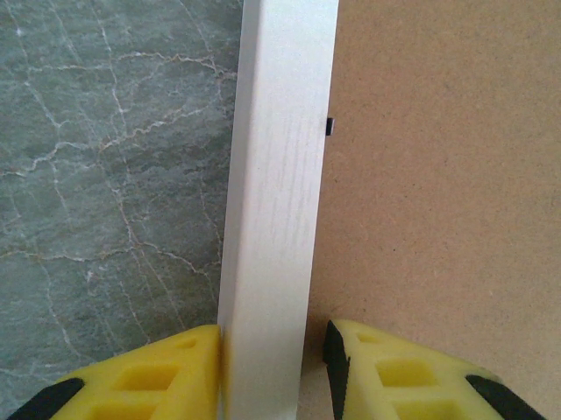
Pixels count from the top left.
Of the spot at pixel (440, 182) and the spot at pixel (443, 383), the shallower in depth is the spot at pixel (443, 383).
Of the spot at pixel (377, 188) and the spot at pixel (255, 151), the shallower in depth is the spot at pixel (255, 151).
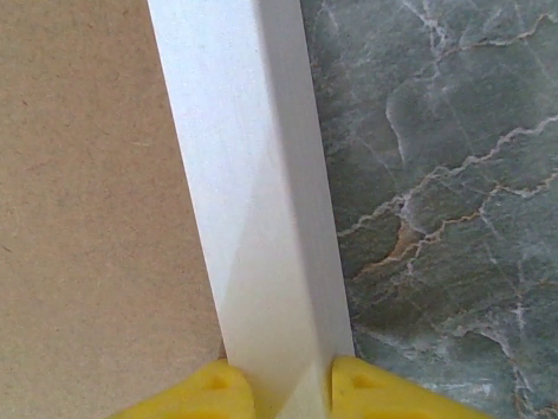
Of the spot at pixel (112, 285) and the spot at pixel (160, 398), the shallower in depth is the spot at pixel (160, 398).
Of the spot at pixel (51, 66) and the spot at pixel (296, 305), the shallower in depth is the spot at pixel (296, 305).
